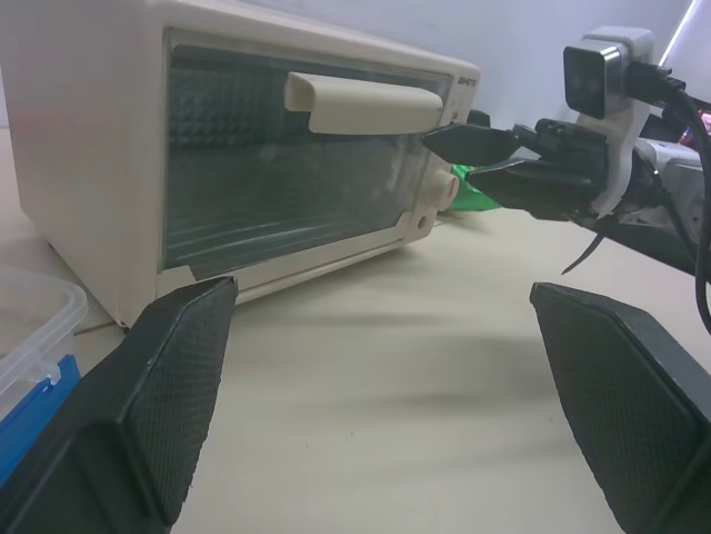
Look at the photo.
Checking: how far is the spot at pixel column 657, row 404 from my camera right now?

6.4 cm, roughly.

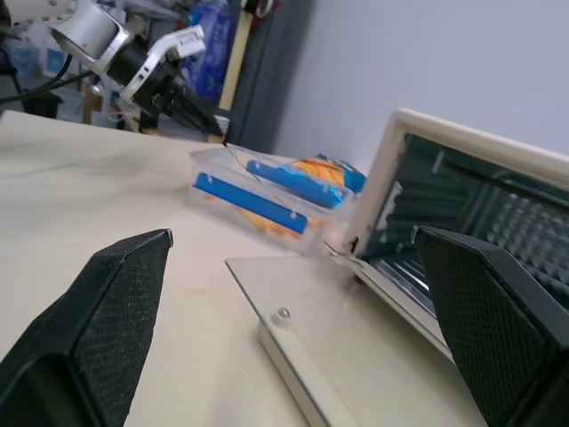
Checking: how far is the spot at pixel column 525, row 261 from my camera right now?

41.6 cm, roughly.

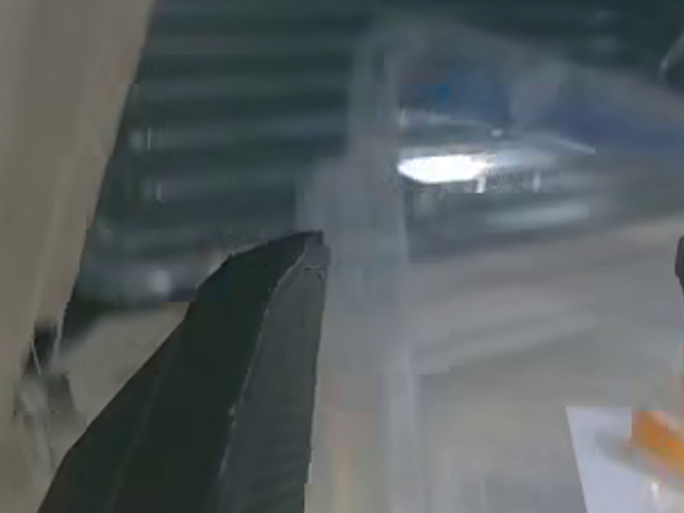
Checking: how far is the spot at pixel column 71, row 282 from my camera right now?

13.9 cm, roughly.

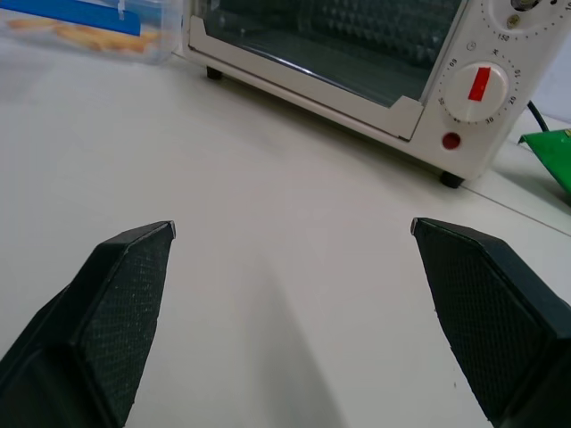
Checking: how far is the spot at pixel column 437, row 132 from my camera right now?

26.6 cm, roughly.

